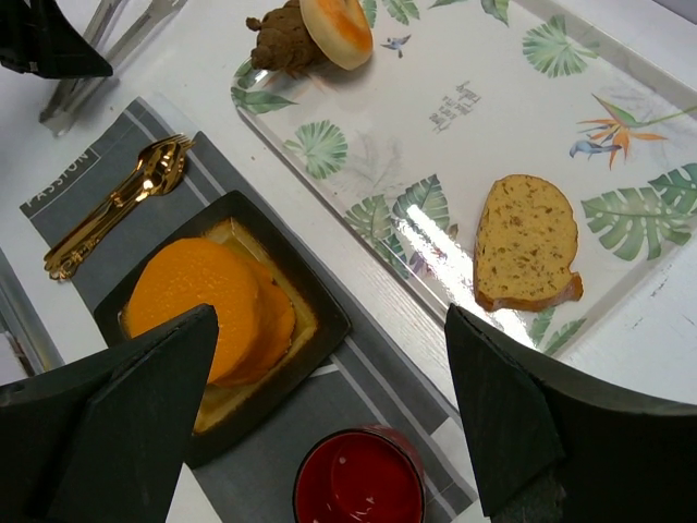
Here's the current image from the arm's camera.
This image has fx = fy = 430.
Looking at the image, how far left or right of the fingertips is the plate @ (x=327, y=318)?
left by 1.4 centimeters
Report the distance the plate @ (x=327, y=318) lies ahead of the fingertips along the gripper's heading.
12.3 centimeters
